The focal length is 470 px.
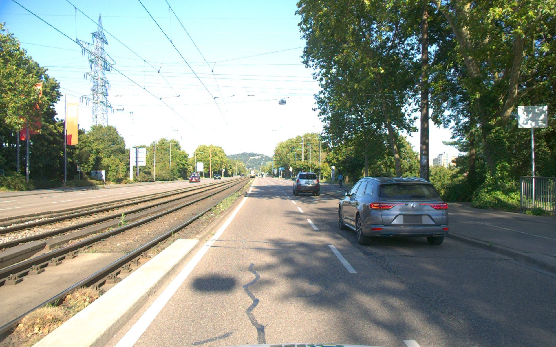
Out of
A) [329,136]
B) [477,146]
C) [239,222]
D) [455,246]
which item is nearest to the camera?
[455,246]

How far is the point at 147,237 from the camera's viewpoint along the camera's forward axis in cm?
1269

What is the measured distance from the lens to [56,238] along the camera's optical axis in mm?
12179

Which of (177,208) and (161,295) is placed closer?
(161,295)

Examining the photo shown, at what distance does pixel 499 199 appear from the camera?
18.1 meters

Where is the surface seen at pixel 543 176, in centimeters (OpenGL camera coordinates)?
(1023, -23, -1836)

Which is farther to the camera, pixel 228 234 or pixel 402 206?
pixel 228 234

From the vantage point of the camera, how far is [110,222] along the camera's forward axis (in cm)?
1620

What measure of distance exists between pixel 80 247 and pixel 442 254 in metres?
7.42

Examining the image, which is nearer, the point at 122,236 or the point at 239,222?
the point at 122,236

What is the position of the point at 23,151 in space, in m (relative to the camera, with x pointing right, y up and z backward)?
(-28.28, 2.02, -51.12)

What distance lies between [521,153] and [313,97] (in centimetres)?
1870

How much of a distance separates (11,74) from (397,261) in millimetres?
33138

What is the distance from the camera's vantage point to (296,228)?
13.7 metres

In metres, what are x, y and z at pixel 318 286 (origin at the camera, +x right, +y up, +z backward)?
(0.49, -1.53, -6.48)

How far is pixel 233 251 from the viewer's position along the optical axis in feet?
30.4

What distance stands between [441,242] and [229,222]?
23.9 feet

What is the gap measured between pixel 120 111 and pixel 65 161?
21.3 metres

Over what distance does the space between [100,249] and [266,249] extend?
3756 millimetres

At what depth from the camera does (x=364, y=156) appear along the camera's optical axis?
1739 inches

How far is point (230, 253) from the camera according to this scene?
9.01 metres

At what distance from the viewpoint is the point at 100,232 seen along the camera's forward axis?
12.7 m

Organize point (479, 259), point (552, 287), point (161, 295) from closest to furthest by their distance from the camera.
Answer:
1. point (161, 295)
2. point (552, 287)
3. point (479, 259)
